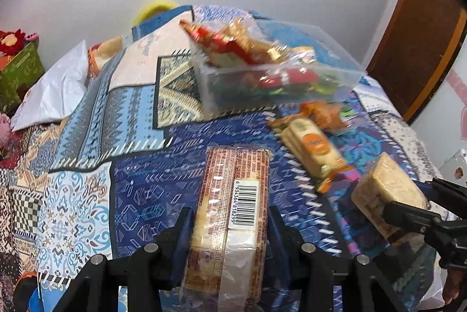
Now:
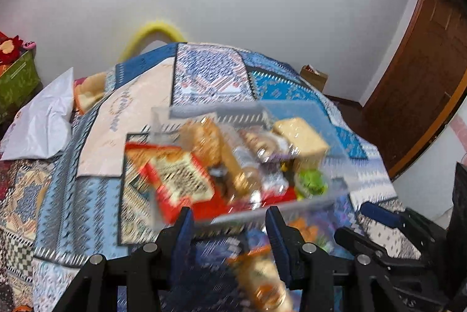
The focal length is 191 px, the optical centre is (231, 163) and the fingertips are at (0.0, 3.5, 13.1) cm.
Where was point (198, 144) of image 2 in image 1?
[233, 34]
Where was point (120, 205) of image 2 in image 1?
[155, 101]
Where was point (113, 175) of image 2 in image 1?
[147, 83]
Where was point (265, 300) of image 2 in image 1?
[312, 146]
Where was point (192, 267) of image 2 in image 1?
[234, 134]
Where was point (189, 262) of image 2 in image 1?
[230, 131]
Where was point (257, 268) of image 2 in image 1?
[298, 120]
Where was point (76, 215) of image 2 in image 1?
[107, 117]
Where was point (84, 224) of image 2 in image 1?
[115, 121]
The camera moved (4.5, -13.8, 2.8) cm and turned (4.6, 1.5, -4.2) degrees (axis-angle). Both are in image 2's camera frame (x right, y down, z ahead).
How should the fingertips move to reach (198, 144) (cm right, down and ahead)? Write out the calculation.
Same point in image 1: (233, 34)
Lens distortion: too large to triangulate
Estimated depth ≈ 21.0 cm
Right of the camera = (x - centre x) × depth / focal length = (198 - 231) × 21.0 / 191 = -3.6 cm
Down from the camera = (y - centre y) × depth / focal length = (144 - 163) × 21.0 / 191 = -2.1 cm
Offset = (right, down, depth) - fingertips = (-3.6, -2.1, 21.0) - (0.0, 3.5, 13.1) = (-3.6, -5.6, 7.9) cm
Between the fingers? no
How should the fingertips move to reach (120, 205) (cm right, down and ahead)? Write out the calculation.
Same point in image 1: (155, 101)
Lens distortion: too large to triangulate
Estimated depth ≈ 23.0 cm
Right of the camera ≈ -15.6 cm
Down from the camera ≈ 6.0 cm
Offset = (right, down, depth) - fingertips = (-15.6, 6.0, 23.0) - (0.0, 3.5, 13.1) = (-15.6, 2.5, 9.9) cm
Between the fingers? no
